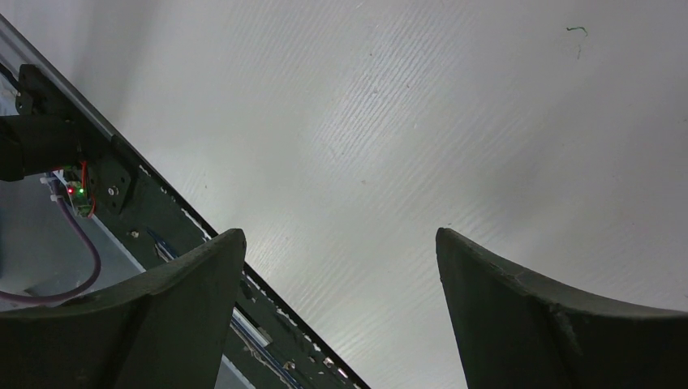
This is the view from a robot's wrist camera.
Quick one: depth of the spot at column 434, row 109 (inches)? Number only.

9.2

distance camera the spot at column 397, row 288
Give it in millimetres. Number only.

284

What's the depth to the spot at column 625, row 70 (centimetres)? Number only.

18.8

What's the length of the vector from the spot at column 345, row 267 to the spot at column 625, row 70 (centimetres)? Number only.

22.7

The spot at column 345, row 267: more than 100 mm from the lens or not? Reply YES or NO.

YES.

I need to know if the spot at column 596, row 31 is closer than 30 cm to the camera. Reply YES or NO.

YES.

